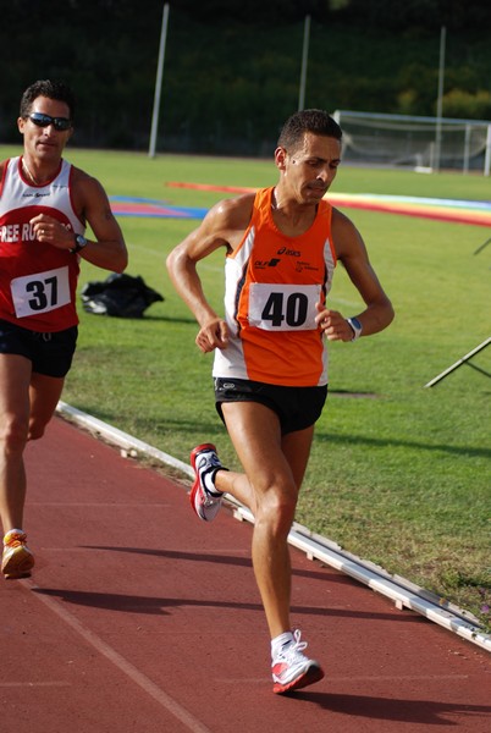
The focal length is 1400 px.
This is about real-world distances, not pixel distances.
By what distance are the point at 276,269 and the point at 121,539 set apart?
2.22m

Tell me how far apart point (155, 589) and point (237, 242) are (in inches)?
67.6

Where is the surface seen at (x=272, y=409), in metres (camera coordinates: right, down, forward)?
(0.11, 0.17, 5.47)

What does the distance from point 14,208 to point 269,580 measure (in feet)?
7.66

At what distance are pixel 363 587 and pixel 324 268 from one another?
1701 mm

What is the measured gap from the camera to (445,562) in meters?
6.88

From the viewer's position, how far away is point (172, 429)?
10.1 metres

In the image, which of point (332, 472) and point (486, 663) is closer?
point (486, 663)

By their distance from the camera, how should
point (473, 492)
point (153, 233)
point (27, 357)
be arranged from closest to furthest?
point (27, 357)
point (473, 492)
point (153, 233)

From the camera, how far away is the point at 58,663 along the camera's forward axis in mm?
5195

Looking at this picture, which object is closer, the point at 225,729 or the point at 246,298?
the point at 225,729

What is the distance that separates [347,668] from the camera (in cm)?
533

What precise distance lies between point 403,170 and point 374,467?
55.8m

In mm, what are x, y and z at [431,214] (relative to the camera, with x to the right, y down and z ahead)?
(4133, -3374, 31078)

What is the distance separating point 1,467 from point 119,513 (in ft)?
4.63

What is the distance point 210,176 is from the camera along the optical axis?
48.9 metres

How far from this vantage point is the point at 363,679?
5.21 meters

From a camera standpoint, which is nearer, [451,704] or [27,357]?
[451,704]

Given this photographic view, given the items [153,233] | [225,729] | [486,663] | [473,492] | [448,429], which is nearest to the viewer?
[225,729]

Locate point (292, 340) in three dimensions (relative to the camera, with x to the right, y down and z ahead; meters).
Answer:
(0.19, -0.10, 5.51)

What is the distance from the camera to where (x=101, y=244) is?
21.3 ft

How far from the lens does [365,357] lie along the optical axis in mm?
13898

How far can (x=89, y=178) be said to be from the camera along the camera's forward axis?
654cm
